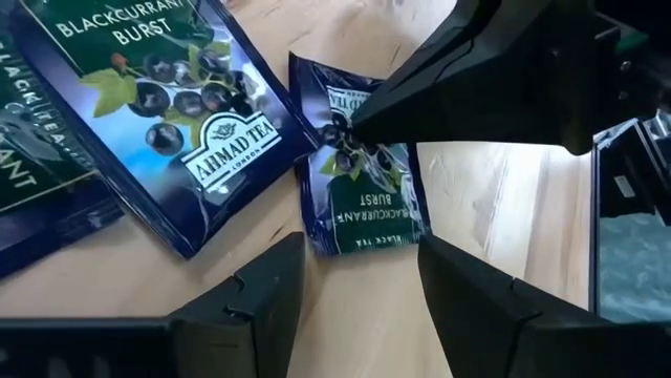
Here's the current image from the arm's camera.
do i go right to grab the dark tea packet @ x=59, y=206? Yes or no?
No

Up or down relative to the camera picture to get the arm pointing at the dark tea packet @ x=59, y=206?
Up

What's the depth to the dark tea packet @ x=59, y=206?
Approx. 7.5 centimeters

